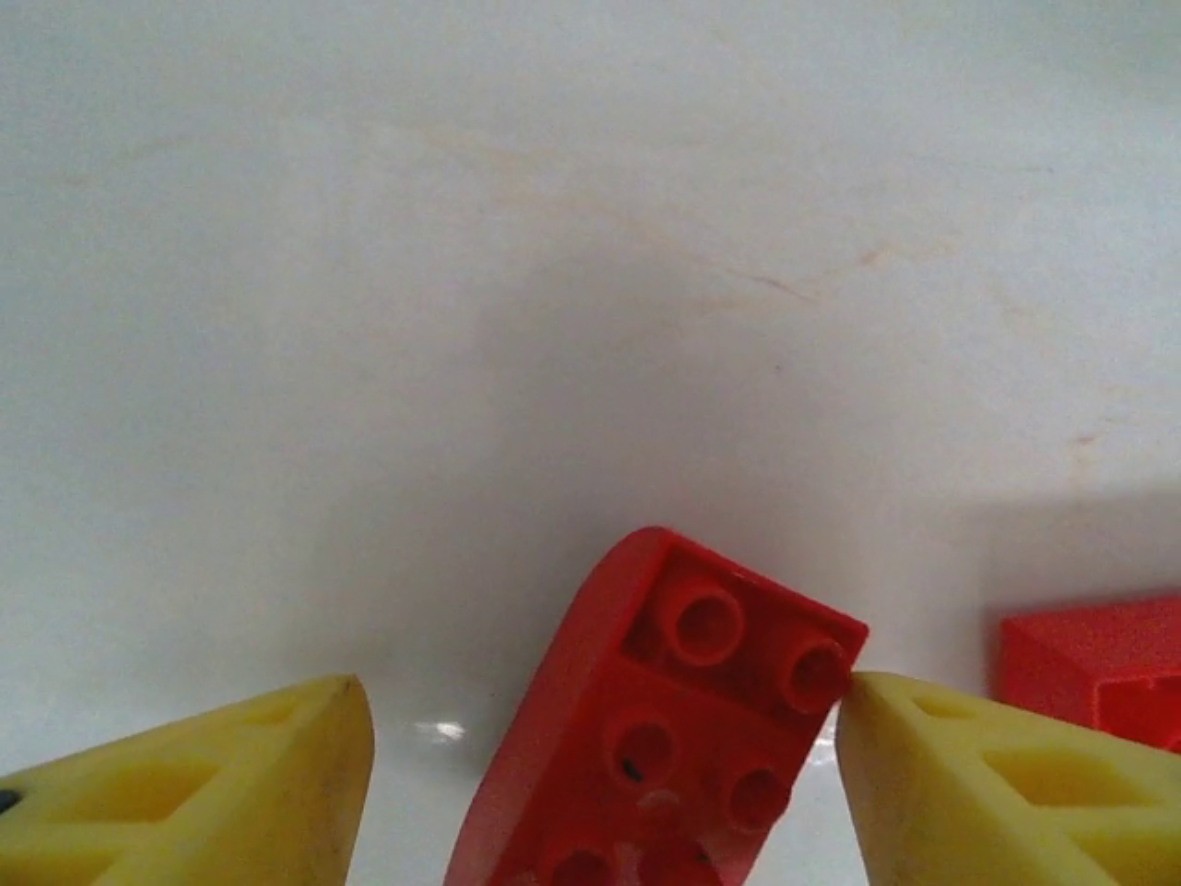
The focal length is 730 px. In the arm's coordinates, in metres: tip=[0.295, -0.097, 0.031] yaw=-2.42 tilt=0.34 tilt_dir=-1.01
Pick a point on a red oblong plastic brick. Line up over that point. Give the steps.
Red oblong plastic brick: at (687, 683)
Spot straight below the gripper: (603, 711)
Gap right in the image ≈ 0.009 m
Gap up in the image ≈ 0.008 m
Image right, in the arm's axes = (cos(yaw), sin(yaw)) = (cos(-2.42), sin(-2.42)) = (-0.751, -0.661)
Image up, in the arm's axes = (-sin(yaw), cos(yaw)) = (0.661, -0.751)
Move = gap right × image right + gap up × image up = 0.009 × (-0.751, -0.661) + 0.008 × (0.661, -0.751) = (-0.001, -0.012) m
New position = tip + move = (0.295, -0.097) + (-0.001, -0.012) = (0.294, -0.109) m
Length of the move = √((-0.001)² + (-0.012)²) = 0.012 m
Already lined up (within 0.02 m)? 0.012 < 0.02, so yes
